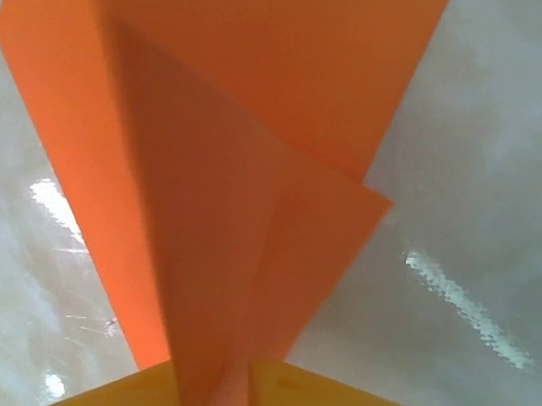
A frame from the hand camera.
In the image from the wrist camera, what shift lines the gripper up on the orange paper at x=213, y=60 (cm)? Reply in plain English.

In the wrist camera view, aligning the jaws with the orange paper at x=213, y=60 takes a move of 0.2cm to the left and 5.5cm up.

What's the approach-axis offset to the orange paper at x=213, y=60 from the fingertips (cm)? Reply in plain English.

The approach depth from the fingertips to the orange paper at x=213, y=60 is about 4.0cm.

